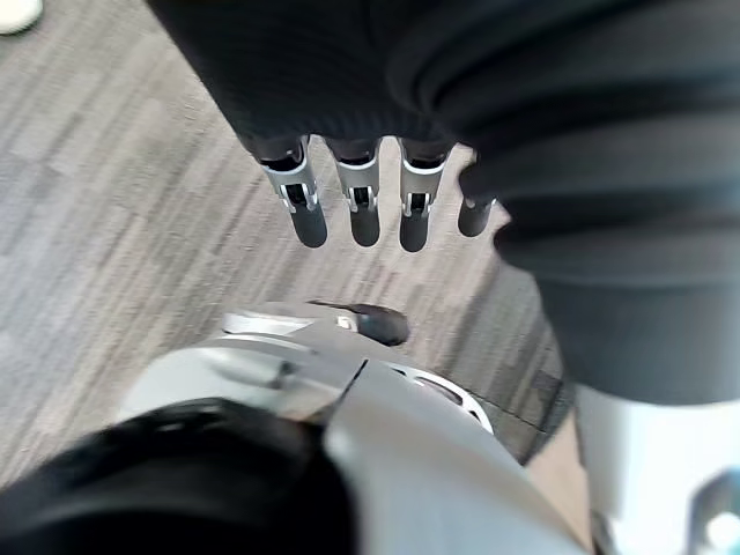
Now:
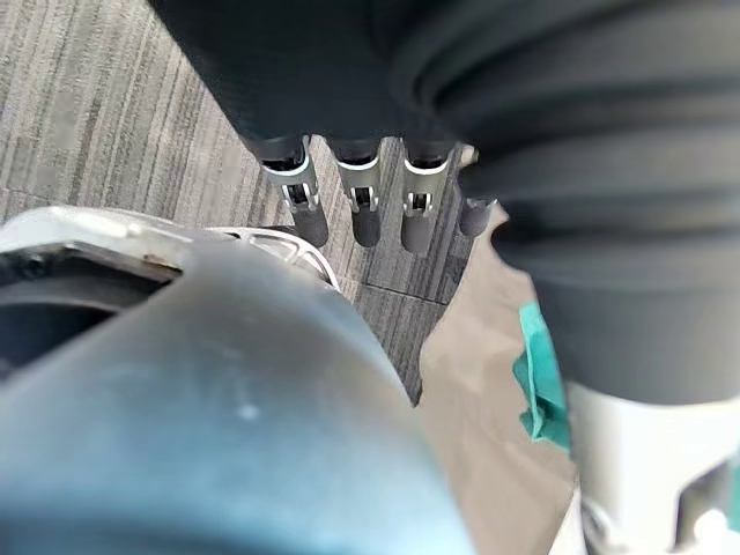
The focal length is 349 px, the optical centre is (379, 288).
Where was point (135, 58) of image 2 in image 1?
hidden
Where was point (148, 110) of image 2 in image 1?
hidden
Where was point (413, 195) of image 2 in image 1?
on the gripper
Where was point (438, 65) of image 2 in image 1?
on the gripper
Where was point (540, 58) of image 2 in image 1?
on the gripper
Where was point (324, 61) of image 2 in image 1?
on the gripper
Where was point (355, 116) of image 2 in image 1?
on the gripper
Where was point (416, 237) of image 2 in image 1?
on the gripper
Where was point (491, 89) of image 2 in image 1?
on the gripper
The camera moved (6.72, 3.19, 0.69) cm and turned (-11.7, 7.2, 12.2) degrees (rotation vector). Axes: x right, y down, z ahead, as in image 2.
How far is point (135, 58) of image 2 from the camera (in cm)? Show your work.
In image 1: hidden, so can't triangulate
Depth ≈ 49.1 cm
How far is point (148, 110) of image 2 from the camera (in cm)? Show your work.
In image 1: hidden, so can't triangulate
Depth ≈ 50.3 cm
